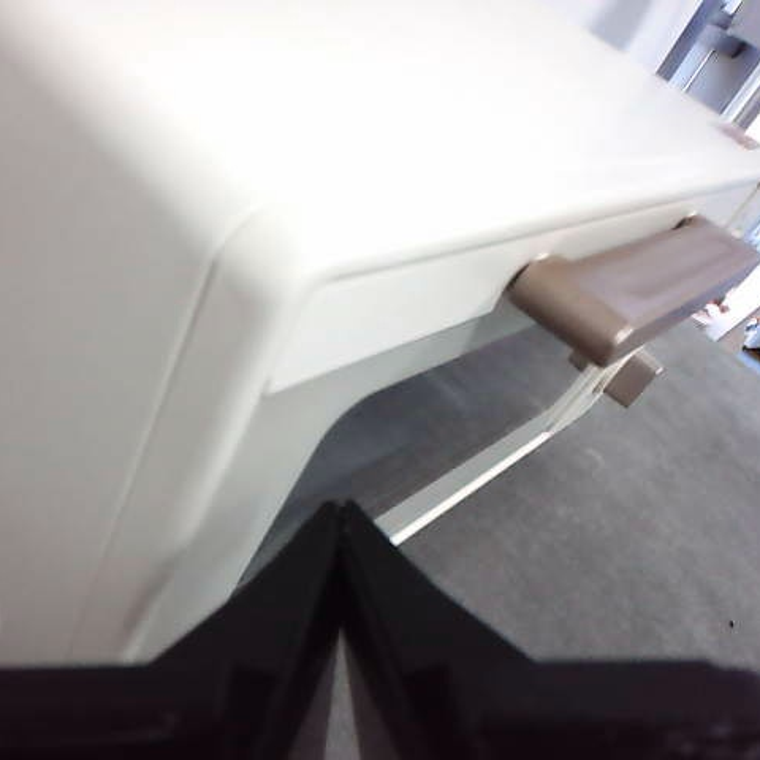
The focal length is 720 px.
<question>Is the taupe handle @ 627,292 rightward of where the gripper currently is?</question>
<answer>Yes.</answer>
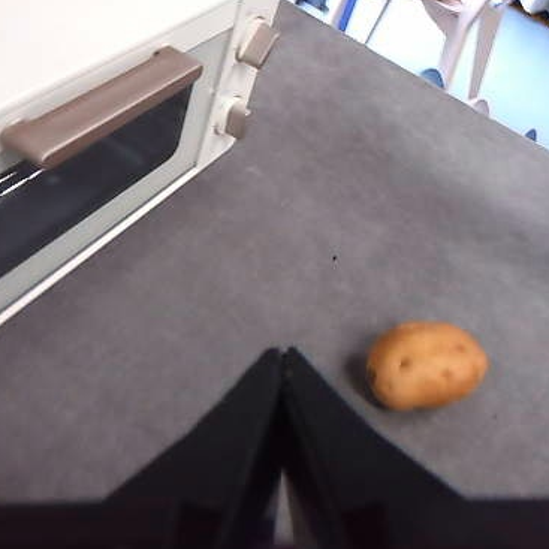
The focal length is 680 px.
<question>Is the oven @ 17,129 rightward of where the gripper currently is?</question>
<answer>No.</answer>
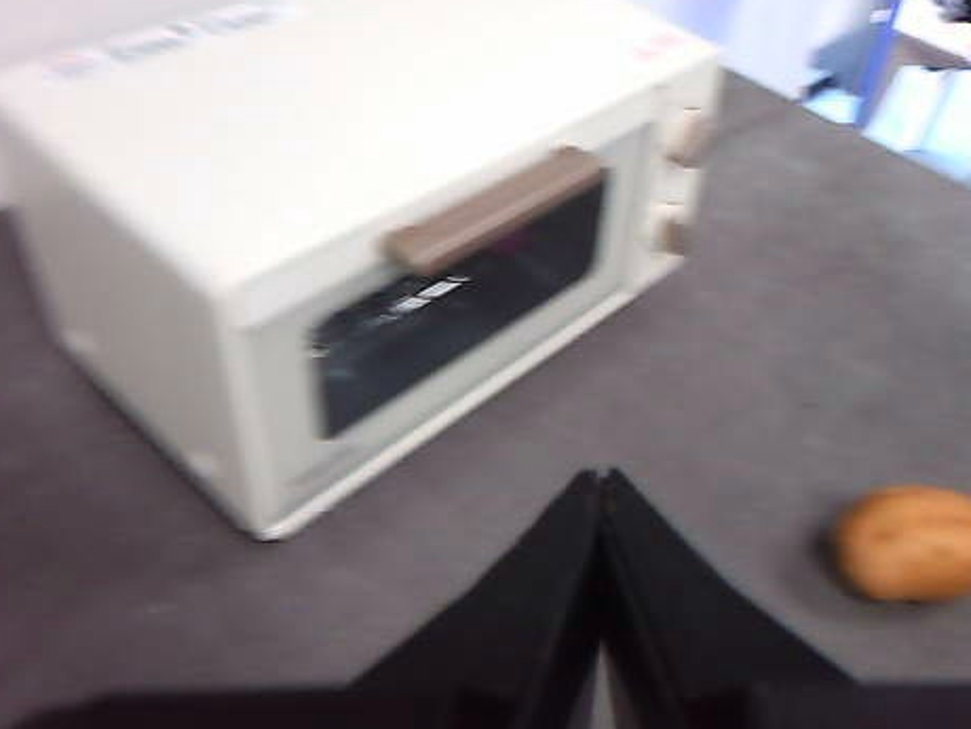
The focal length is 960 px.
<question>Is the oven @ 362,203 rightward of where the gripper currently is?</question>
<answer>No.</answer>
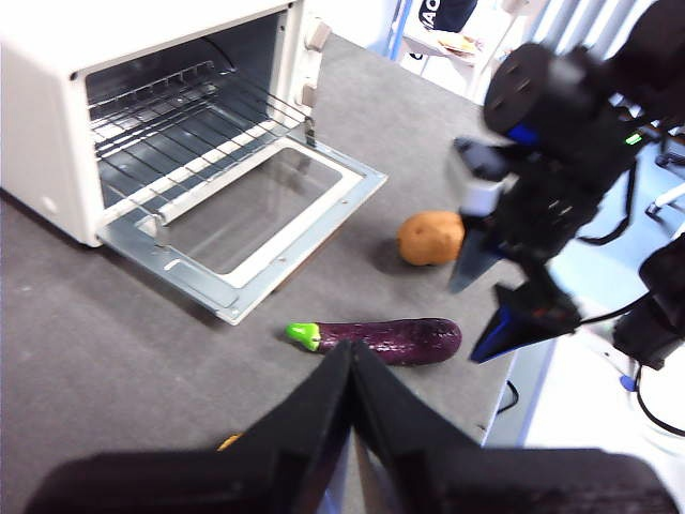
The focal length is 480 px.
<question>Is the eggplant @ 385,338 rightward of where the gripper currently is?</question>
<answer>Yes.</answer>
